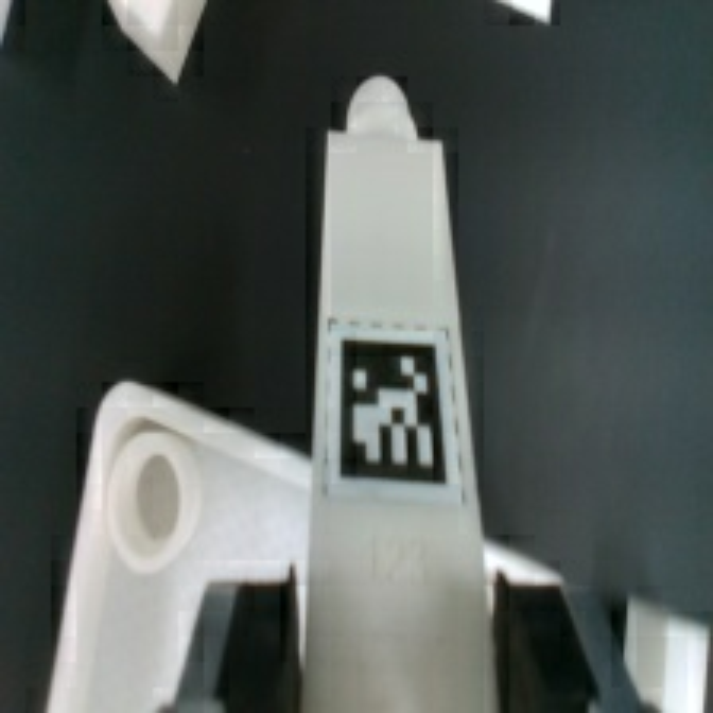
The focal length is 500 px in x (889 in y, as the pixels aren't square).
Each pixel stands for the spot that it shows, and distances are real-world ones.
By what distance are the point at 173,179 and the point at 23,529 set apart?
0.370ft

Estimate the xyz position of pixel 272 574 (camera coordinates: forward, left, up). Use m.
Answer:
(0.239, 0.043, -0.060)

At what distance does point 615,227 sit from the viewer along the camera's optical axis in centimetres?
26.6

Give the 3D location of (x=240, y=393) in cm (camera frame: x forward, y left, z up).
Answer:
(24.2, 5.8, -1.1)

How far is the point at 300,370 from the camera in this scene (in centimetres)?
24.5

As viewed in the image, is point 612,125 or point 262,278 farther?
point 612,125

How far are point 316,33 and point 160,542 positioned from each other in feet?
0.51

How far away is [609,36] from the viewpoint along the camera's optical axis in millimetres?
271

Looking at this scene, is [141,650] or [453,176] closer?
[141,650]

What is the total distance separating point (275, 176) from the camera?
0.25 meters

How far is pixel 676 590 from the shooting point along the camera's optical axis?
0.26 meters

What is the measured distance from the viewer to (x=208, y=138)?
247mm

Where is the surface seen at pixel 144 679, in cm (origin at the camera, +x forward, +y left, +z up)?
(23.2, 9.9, -8.5)

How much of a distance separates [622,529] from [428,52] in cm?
17.0

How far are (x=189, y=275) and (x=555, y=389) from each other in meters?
0.19

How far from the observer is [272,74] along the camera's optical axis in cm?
25.1

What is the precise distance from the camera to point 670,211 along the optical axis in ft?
0.89

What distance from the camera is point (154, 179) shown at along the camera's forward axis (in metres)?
0.24

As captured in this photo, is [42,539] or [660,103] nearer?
[42,539]

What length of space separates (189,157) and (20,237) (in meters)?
0.08

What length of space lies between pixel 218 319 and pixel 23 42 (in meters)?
0.12
